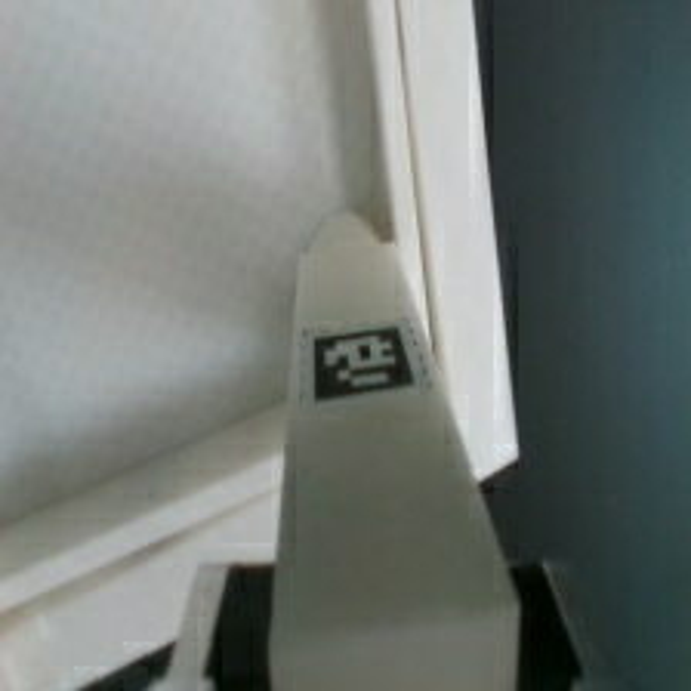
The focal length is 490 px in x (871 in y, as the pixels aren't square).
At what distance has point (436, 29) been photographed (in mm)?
146

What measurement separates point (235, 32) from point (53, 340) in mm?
94

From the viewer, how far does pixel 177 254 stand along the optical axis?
0.591 feet

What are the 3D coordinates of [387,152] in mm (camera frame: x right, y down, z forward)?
(12, -34, 156)

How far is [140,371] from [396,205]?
105mm

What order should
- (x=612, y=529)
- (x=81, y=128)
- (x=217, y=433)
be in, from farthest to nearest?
(x=612, y=529) → (x=217, y=433) → (x=81, y=128)

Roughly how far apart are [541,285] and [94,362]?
0.173 m

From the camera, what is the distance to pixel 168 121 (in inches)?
6.73

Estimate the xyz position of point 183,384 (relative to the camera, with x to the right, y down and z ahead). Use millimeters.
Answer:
(-65, 10, 190)

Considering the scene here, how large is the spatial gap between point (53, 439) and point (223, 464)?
70 mm

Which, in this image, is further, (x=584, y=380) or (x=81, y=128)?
(x=584, y=380)

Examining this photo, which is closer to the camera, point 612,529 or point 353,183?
point 353,183

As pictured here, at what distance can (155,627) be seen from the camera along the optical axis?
17.5 cm

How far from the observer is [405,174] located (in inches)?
6.09

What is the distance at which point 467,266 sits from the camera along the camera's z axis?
0.161 m

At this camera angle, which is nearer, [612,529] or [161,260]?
[161,260]

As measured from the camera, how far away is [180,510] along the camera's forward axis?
0.559 feet

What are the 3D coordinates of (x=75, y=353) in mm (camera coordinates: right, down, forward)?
(-103, 3, 184)

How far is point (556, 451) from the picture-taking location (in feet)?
0.681

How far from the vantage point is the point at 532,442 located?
0.675 ft

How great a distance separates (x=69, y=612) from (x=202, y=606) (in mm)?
121

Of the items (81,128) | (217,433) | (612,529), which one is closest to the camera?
(81,128)

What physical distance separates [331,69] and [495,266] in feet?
0.225
